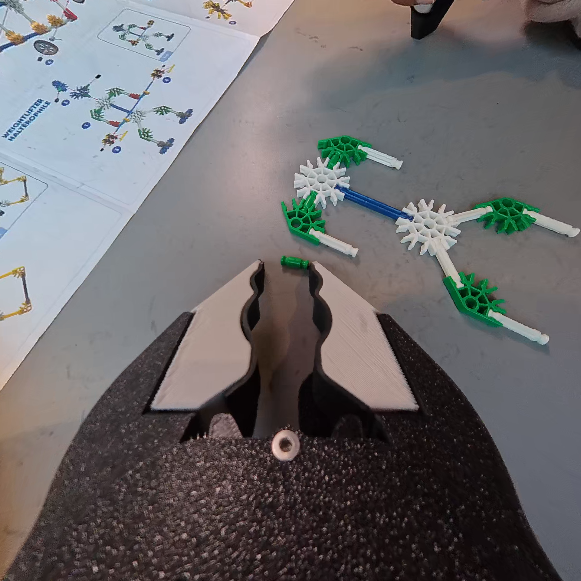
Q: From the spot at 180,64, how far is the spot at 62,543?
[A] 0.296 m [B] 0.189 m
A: [A]
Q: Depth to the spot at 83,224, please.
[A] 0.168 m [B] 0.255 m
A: [A]
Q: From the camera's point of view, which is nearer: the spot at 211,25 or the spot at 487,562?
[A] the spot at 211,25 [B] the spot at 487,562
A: [B]
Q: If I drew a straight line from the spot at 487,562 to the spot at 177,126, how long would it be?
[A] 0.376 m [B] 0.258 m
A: [B]
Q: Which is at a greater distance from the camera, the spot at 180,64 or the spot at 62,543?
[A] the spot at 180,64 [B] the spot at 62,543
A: [A]
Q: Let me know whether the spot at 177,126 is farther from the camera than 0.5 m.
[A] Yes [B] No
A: [B]
